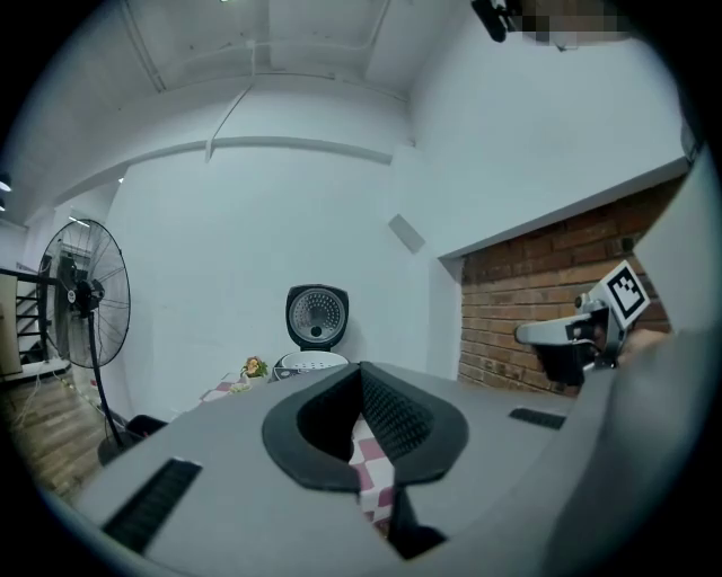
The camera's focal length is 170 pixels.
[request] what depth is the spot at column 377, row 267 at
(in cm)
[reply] ~92.2 centimetres
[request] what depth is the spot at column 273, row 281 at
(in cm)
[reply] ~78.7 centimetres
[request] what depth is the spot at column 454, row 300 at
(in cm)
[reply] ~82.5 centimetres
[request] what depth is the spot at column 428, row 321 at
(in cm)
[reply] ~79.5 centimetres
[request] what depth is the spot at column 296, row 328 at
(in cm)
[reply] ~67.5 centimetres
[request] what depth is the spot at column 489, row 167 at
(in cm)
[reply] ~49.2 centimetres
